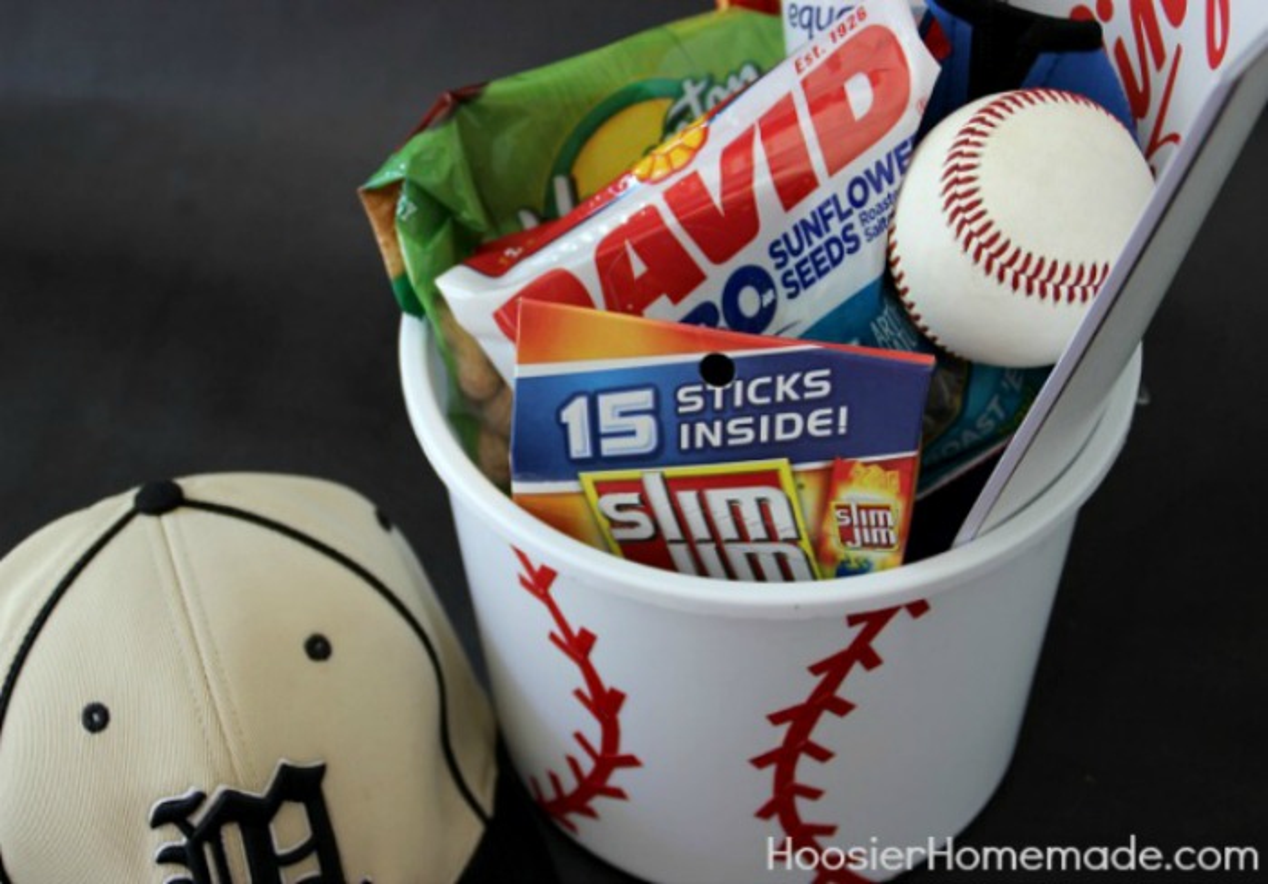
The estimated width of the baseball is 73mm.
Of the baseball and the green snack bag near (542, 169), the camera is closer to the baseball.
